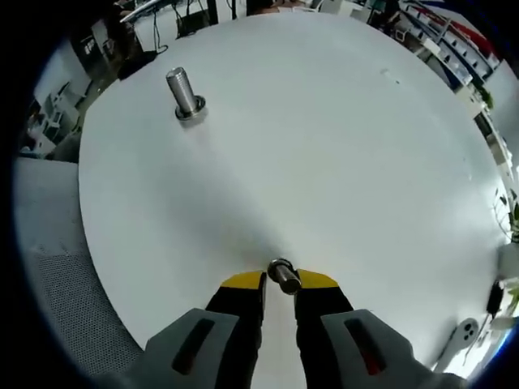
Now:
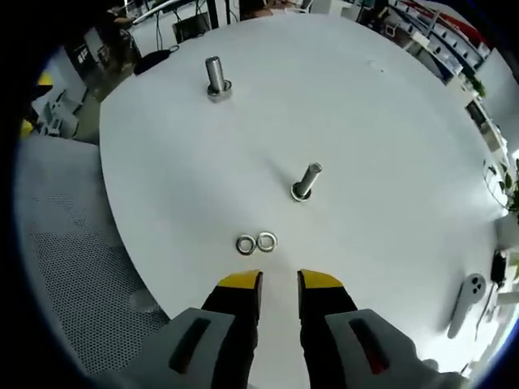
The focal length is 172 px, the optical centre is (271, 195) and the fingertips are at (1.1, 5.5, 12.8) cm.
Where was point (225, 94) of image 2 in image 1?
[197, 116]
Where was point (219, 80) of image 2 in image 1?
[188, 99]
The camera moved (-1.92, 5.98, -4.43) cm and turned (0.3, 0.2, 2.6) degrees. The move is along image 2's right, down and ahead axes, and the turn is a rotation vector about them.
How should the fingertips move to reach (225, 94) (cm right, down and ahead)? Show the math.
In image 1: (197, 116)
Lens distortion: large, but it has little effect on this depth
Without the rotation = (197, 116) rotated by (-0.3, -0.2, -2.6) degrees = (193, 120)
Disparity in x = 193 − 225 = -32 px
Pixels from centre = 193 − 271 = -78 px
Depth = (focal length × move right − pixels from centre × move ahead) ÷ disparity = (172 × (-1.92) − (-78) × (-4.43)) ÷ (-32) = (-330.24 − 345.54) ÷ (-32) = -675.78 ÷ (-32) = 21.1 cm
Right of the camera ≈ -6.8 cm
Down from the camera ≈ -14.6 cm
From the fingertips = (right, down, depth) − fingertips = (-6.8, -14.6, 21.1) − (1.1, 5.5, 12.8) = (-7.9, -20.1, 8.3) cm
Between the fingers? no
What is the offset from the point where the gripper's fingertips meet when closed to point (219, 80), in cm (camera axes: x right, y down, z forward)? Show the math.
In image 1: (188, 99)
Lens distortion: too large to triangulate
Estimated depth ≈ 17.8 cm
Right of the camera ≈ -6.8 cm
Down from the camera ≈ -14.8 cm
From the fingertips = (right, down, depth) − fingertips = (-6.8, -14.8, 17.8) − (1.1, 5.5, 12.8) = (-7.9, -20.3, 5.0) cm
Between the fingers? no
